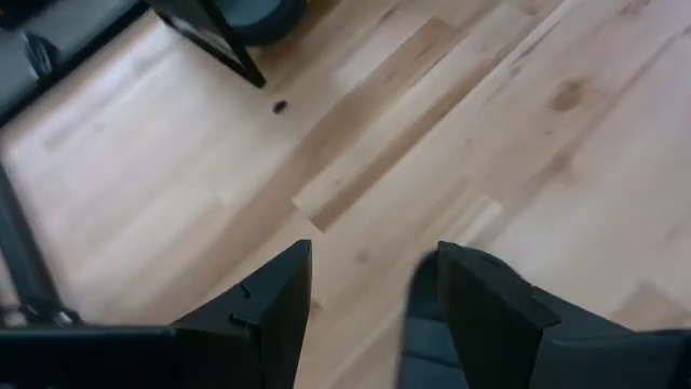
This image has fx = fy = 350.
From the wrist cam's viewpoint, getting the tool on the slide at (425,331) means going down.
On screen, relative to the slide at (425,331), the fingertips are higher.
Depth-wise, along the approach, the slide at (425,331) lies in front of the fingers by 4 inches.
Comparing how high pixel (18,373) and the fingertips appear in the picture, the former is lower.
